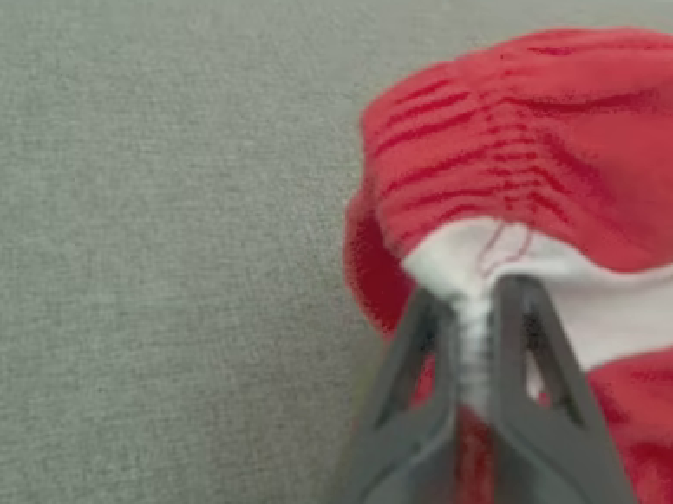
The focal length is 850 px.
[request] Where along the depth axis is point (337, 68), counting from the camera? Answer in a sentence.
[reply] Point (337, 68) is at a depth of 29.5 cm.
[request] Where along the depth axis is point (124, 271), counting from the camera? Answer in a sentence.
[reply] Point (124, 271) is at a depth of 21.2 cm.
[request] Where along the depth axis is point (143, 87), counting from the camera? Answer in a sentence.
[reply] Point (143, 87) is at a depth of 26.5 cm.
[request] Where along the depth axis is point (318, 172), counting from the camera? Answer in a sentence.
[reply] Point (318, 172) is at a depth of 25.1 cm.
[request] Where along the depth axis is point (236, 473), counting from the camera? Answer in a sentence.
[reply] Point (236, 473) is at a depth of 18.1 cm.
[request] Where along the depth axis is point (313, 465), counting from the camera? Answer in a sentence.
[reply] Point (313, 465) is at a depth of 18.5 cm.
